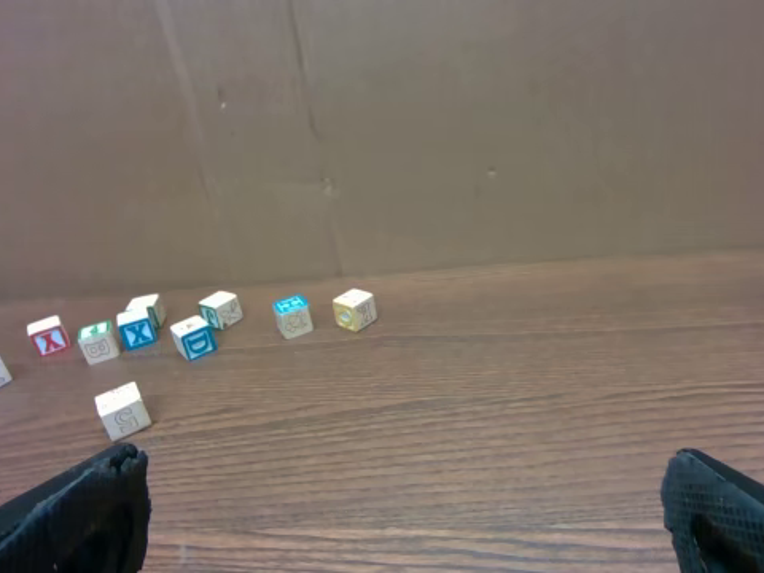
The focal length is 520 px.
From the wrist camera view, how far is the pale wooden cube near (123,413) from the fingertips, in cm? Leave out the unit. 38.9
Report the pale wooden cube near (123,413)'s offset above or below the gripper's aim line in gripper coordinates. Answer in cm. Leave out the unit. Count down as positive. 18.7
